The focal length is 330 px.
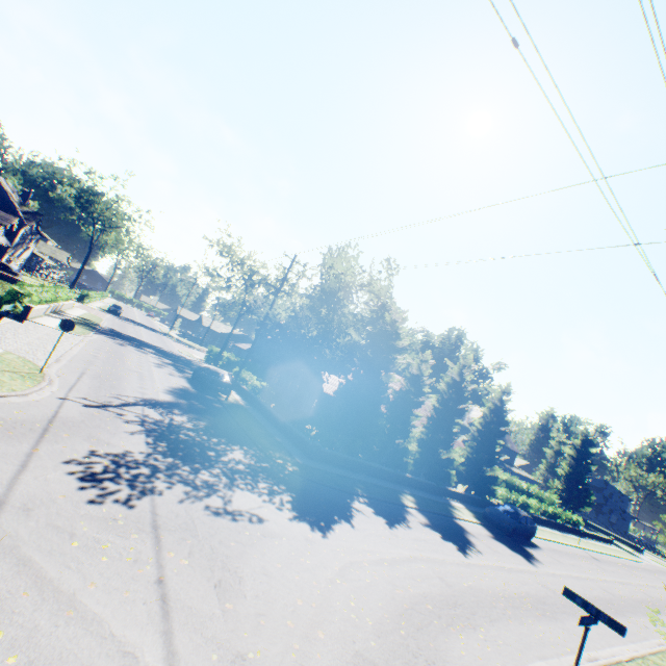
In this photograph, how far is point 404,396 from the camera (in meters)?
23.9

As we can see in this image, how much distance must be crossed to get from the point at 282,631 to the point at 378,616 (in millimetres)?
2727

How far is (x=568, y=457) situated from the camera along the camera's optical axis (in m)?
62.7

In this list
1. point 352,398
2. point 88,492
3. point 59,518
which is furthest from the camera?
point 352,398

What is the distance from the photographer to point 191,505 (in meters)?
8.65

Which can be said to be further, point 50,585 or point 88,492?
point 88,492

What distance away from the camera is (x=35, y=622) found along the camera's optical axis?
428 cm

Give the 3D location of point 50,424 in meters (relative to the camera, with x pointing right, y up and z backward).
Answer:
(-8.07, -2.60, -9.51)

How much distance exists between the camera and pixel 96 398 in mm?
13289

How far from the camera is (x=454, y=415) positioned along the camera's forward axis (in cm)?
2573

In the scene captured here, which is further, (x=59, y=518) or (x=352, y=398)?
(x=352, y=398)

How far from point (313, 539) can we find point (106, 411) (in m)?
8.83

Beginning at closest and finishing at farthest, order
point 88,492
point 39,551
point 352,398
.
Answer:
1. point 39,551
2. point 88,492
3. point 352,398

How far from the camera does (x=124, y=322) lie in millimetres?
49656

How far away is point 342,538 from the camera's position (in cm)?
1061

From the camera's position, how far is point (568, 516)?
37969 millimetres

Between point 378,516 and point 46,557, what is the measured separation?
11894 mm

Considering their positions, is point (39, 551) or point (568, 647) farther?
point (568, 647)

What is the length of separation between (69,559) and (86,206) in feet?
233

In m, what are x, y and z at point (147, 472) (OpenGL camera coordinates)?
(-5.15, -3.88, -9.23)

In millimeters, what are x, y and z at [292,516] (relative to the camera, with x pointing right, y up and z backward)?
(-1271, -5826, -10562)

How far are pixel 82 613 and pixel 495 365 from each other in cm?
8568

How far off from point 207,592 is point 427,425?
23592 millimetres
